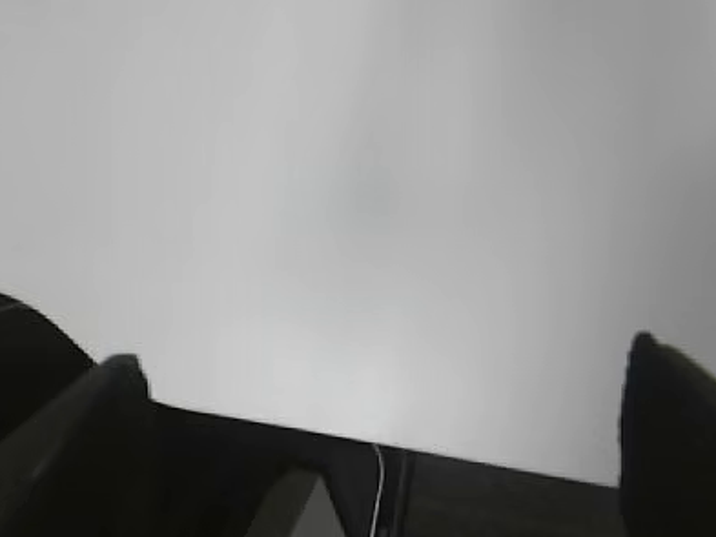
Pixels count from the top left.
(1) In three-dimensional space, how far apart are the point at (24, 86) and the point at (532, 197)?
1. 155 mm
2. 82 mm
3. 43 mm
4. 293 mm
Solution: 1. 155 mm
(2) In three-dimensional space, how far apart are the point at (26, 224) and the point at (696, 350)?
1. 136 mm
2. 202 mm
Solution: 2. 202 mm
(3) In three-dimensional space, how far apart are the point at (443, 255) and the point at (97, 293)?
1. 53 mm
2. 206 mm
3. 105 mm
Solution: 3. 105 mm
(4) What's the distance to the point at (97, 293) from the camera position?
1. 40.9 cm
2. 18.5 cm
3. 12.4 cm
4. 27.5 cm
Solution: 4. 27.5 cm
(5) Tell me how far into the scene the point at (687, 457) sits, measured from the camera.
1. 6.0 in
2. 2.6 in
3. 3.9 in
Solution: 3. 3.9 in
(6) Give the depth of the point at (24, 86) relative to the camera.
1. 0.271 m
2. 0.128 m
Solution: 1. 0.271 m
